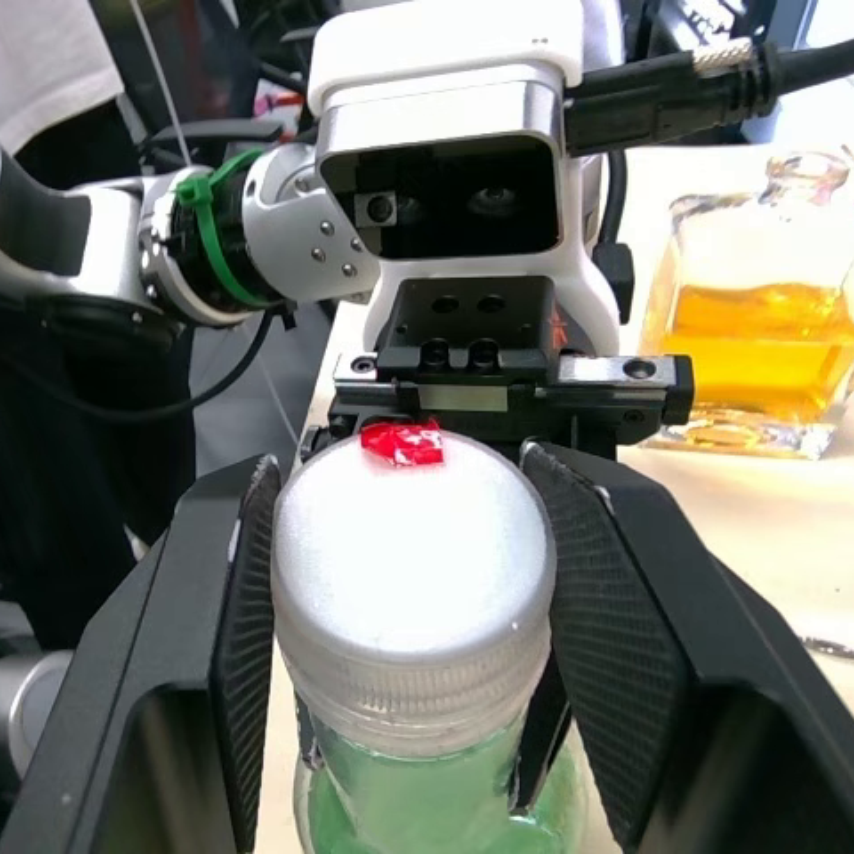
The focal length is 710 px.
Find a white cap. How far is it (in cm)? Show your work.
Location: (413, 573)
Edge pixels: (413, 468), (413, 757)
Apparent size = 757 - 468 = 289 px
Real size: about 3.7 cm
Depth = focal length * real size / apparent size = 710 * 3.7 / 289 = 9.1 cm
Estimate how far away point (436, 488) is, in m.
0.09
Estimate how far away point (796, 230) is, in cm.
29.0
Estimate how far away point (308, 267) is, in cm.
25.5
